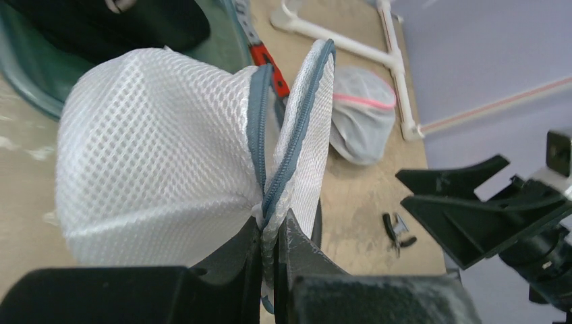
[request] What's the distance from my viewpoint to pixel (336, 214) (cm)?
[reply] roughly 53.0 centimeters
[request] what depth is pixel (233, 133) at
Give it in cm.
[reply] roughly 13.8 centimeters
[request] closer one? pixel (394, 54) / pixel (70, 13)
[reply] pixel (70, 13)
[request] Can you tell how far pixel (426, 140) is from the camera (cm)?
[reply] roughly 80.2 centimeters
